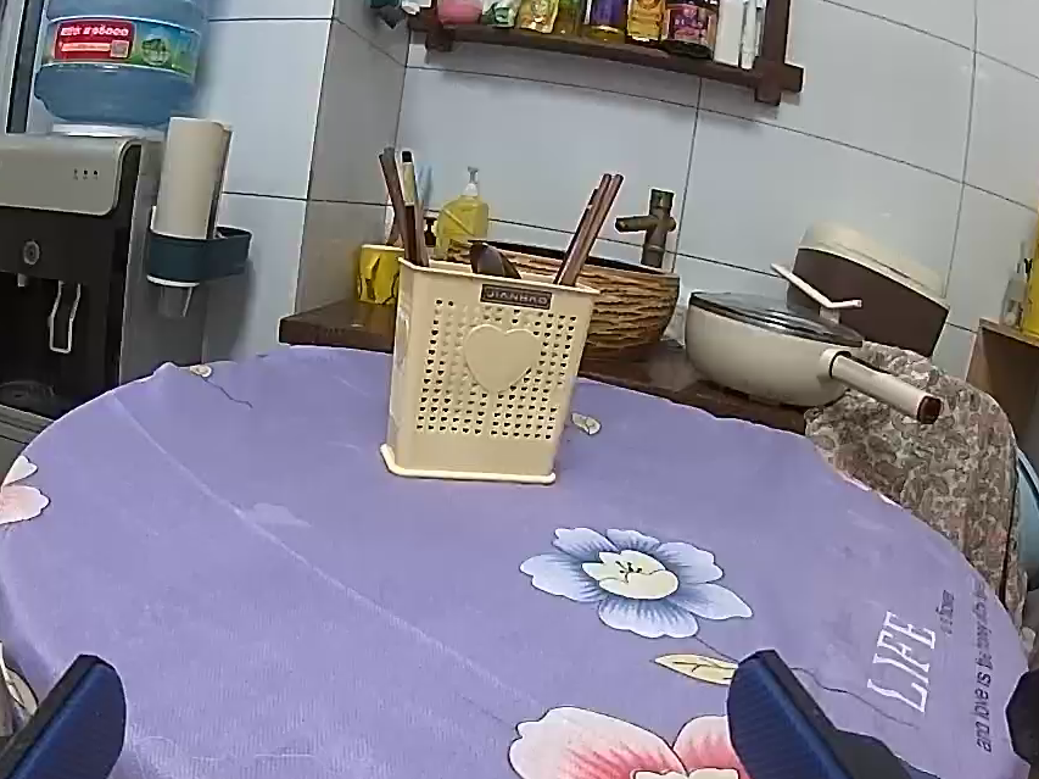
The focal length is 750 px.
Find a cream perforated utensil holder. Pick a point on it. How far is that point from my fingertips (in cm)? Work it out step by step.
Where the fingertips would meet: at (423, 637), depth ≈ 13.1 cm
Cream perforated utensil holder: at (487, 350), depth ≈ 54.0 cm
Ahead = object depth - fingertip depth = 54.0 - 13.1 = 40.9 cm
Right of the fingertips ≈ 4.6 cm
Down from the fingertips ≈ -10.1 cm
Distance = √(ahead² + right² + down²) = √(40.9² + 4.6² + (-10.1)²) = 42.4 cm
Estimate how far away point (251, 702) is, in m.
0.291
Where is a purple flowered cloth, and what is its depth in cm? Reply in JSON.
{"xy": [426, 762], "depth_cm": 27.0}
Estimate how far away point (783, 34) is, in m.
1.183
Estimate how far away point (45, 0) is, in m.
0.997
